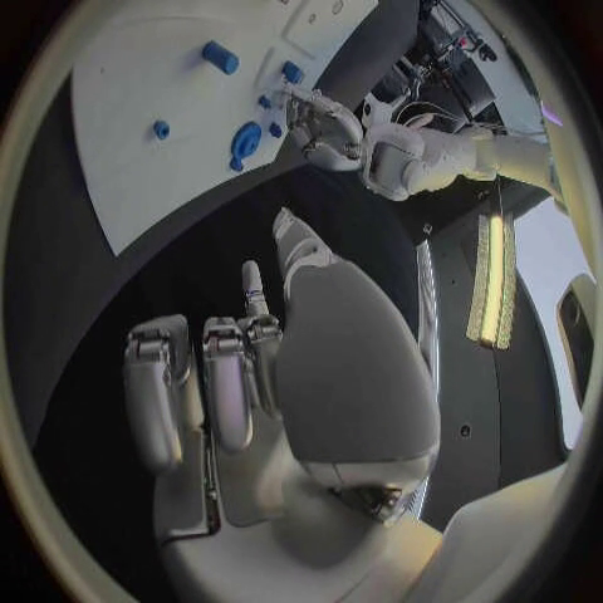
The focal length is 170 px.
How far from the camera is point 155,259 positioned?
0.833 feet

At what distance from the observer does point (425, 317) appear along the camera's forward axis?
64.77 inches

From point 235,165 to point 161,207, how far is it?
0.143 m

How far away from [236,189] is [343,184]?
1349 millimetres

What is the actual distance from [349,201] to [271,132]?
127.8 centimetres

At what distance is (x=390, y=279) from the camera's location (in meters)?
1.398

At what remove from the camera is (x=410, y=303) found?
1.574 metres

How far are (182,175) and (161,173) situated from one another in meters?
0.040

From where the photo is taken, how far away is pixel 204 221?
33.4 centimetres

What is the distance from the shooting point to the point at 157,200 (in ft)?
0.568

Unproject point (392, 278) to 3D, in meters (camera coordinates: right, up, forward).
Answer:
(0.897, 0.177, 1.440)

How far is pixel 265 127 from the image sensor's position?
25.4 centimetres

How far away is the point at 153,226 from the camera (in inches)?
8.24

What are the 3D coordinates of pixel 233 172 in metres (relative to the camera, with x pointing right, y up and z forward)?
(-0.128, 0.208, 0.290)

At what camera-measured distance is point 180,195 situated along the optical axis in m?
0.211

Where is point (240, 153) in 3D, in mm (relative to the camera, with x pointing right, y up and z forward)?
(-98, 207, 245)

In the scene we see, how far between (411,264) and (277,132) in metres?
2.331
